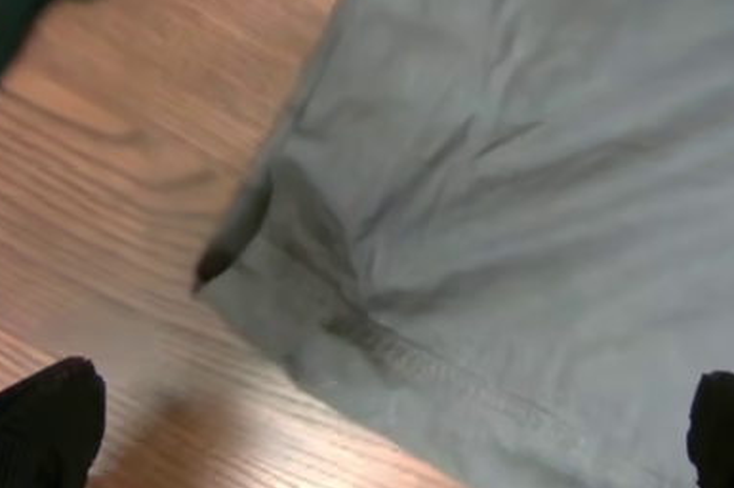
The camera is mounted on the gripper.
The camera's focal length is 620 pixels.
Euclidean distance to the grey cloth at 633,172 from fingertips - 232 millimeters.
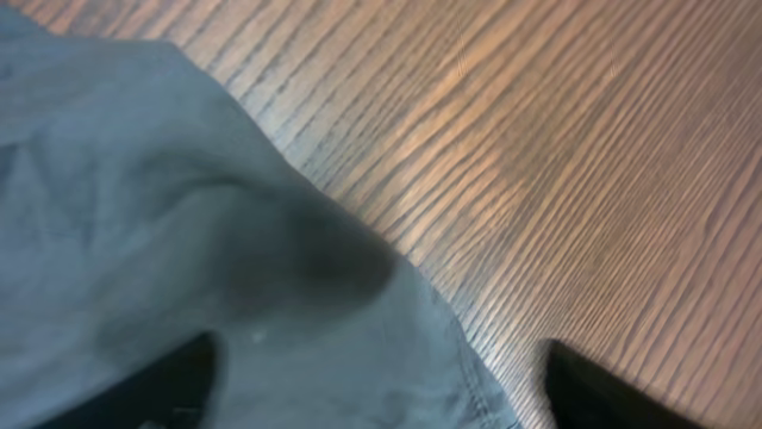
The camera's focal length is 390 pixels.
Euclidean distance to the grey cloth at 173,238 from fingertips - 107 millimeters.
